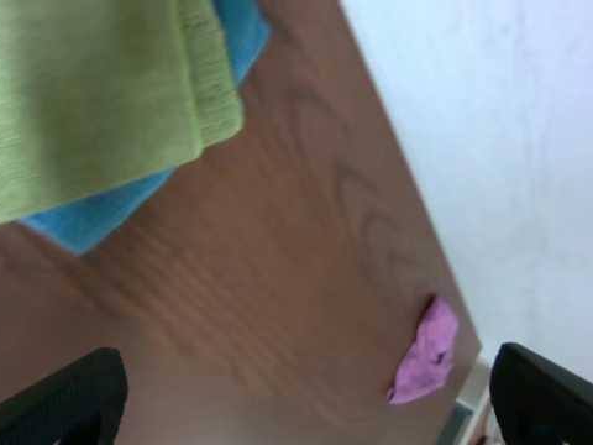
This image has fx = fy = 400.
**How far away along the pointing direction is the fuzzy green fabric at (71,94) from the gripper fingertips? Answer in cm. Number only.**
11.5

**The fuzzy green fabric is on the left or the right of the end effector?**
left

